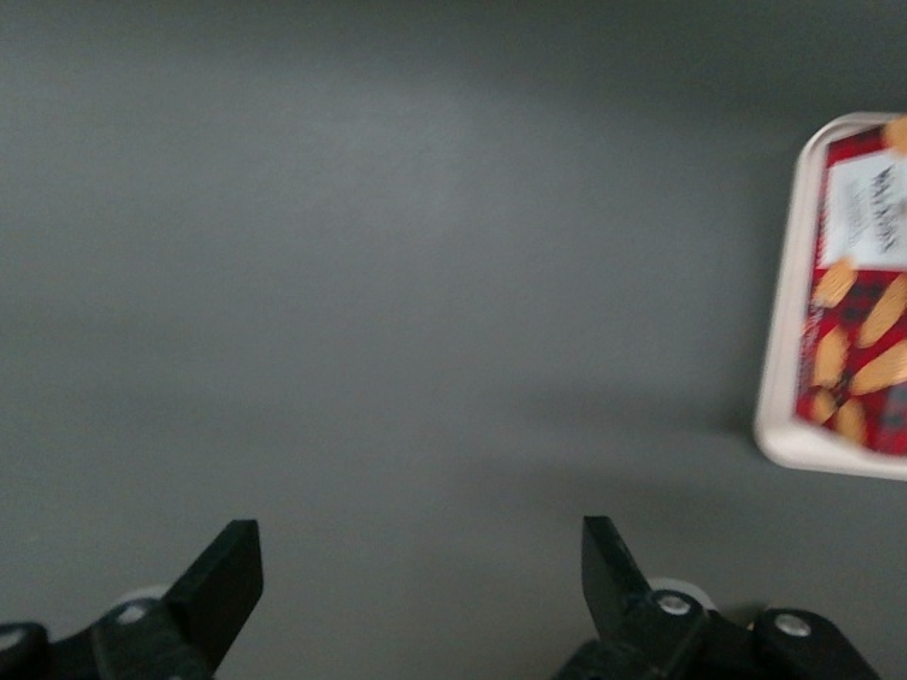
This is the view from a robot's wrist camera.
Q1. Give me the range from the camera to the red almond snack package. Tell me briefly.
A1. 16.3 in.

